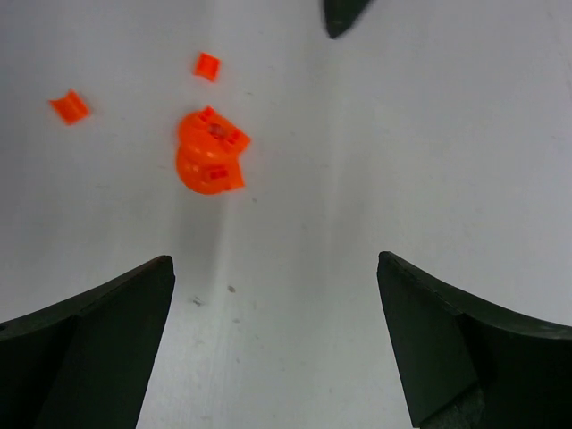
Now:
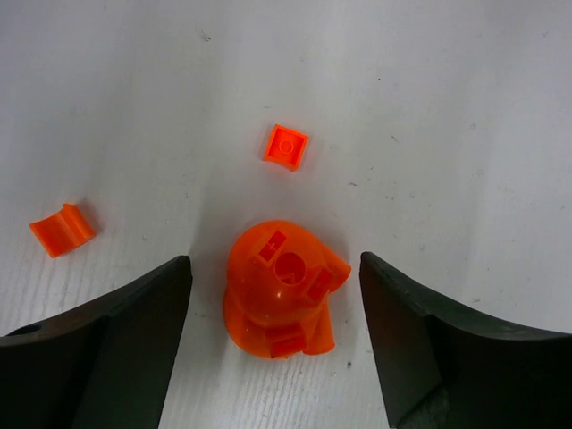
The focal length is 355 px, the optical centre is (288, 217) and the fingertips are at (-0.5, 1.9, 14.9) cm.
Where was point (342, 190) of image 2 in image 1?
[243, 96]
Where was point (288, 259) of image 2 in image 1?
[214, 126]
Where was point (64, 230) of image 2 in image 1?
[70, 108]
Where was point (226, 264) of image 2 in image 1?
[175, 136]
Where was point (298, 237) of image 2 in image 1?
[219, 115]
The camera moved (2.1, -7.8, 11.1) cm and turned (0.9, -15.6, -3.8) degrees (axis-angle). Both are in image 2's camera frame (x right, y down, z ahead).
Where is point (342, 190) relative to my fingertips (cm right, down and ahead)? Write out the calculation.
Same point in image 1: (243, 96)
Lens distortion: small
With the camera's turn undone = (243, 96) rotated by (-0.9, 15.6, 3.8) degrees = (348, 102)
Shift in y = 102 − 190 = -88 px
Pixels from centre = 102 − 217 = -115 px
Depth = (focal length × move down − pixels from centre × move ahead) / shift = (355 × (-7.8) − (-115) × 11.1) / (-88) = (-2769 − (-1276.5)) / (-88) = -1492.5 / (-88) = 17.0 cm
Right of the camera = (x − centre x) × depth / focal length = (342 − 288) × 17.0 / 355 = 2.6 cm
Down from the camera = (y − centre y) × depth / focal length = (190 − 217) × 17.0 / 355 = -1.3 cm
Offset = (right, down, depth) − fingertips = (2.6, -1.3, 17.0) − (-0.5, 1.9, 14.9) = (3.1, -3.2, 2.1) cm
Between the fingers? no
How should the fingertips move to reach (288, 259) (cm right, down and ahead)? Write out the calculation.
Same point in image 1: (214, 126)
Lens distortion: small
With the camera's turn undone = (214, 126) rotated by (-0.9, 15.6, 3.8) degrees = (318, 132)
Shift in y = 132 − 259 = -127 px
Pixels from centre = 132 − 217 = -85 px
Depth = (focal length × move down − pixels from centre × move ahead) / shift = (355 × (-7.8) − (-85) × 11.1) / (-127) = (-2769 − (-943.5)) / (-127) = -1825.5 / (-127) = 14.4 cm
Right of the camera = (x − centre x) × depth / focal length = (288 − 288) × 14.4 / 355 = 0.0 cm
Down from the camera = (y − centre y) × depth / focal length = (259 − 217) × 14.4 / 355 = 1.7 cm
Offset = (right, down, depth) − fingertips = (0.0, 1.7, 14.4) − (-0.5, 1.9, 14.9) = (0.5, -0.2, -0.5) cm
Between the fingers? yes
